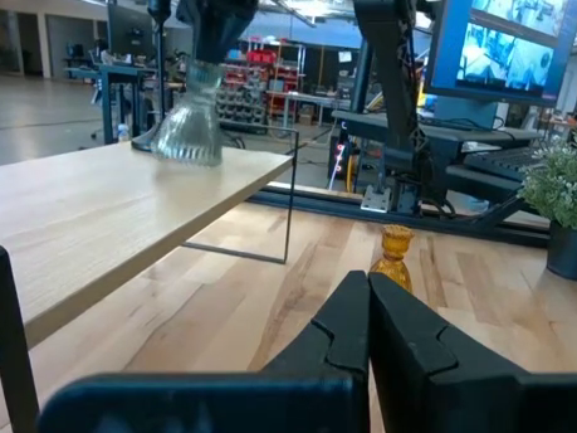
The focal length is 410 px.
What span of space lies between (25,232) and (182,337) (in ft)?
0.433

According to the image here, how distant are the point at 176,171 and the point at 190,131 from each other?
0.161ft

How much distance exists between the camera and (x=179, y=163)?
44.3 centimetres

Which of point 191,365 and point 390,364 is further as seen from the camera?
point 191,365

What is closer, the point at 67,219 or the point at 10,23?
the point at 67,219

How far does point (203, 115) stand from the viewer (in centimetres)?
43.6

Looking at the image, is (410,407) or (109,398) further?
(410,407)

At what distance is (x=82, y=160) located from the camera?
0.422 meters

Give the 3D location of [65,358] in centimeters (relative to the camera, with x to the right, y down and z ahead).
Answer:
(-15.6, 10.0, 30.3)

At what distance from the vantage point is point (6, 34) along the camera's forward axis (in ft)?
12.295

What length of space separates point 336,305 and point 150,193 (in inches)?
11.66

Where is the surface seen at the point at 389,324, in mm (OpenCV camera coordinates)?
(20, 21, 77)

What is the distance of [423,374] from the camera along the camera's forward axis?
2.31 inches

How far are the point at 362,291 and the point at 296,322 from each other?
0.278 m

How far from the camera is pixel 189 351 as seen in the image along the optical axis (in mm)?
314

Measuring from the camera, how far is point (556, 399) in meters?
0.033

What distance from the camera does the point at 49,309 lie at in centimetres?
18.4

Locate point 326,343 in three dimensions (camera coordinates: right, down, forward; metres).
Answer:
(0.006, 0.021, 0.066)

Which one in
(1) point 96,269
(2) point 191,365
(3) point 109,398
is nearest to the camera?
(3) point 109,398

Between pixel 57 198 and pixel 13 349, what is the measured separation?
0.182 m

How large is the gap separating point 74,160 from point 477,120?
97.0 centimetres

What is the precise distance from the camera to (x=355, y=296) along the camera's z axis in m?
0.087

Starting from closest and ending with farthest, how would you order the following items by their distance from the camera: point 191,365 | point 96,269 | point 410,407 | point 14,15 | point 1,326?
point 410,407 → point 1,326 → point 96,269 → point 191,365 → point 14,15
